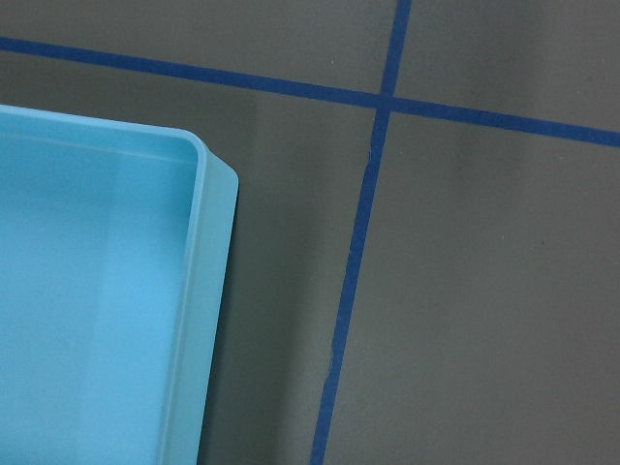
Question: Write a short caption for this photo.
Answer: Light blue bin on a lined grey surface

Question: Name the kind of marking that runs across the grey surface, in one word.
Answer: Lines

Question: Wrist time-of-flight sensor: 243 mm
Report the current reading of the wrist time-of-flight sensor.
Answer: 243 mm

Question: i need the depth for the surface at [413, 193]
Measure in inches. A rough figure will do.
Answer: 13

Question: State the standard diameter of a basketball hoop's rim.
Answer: A standard basketball rim is 18 inches (about 46 cm) in diameter.

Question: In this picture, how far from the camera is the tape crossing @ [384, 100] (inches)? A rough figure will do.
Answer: 13

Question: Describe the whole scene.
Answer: A light blue plastic container with a raised rim sits at the left, partly out of view. It rests on a plain grey surface where two dark blue lines cross near the top. The rest of the surface is clear.

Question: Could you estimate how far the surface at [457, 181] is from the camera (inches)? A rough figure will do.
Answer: 13

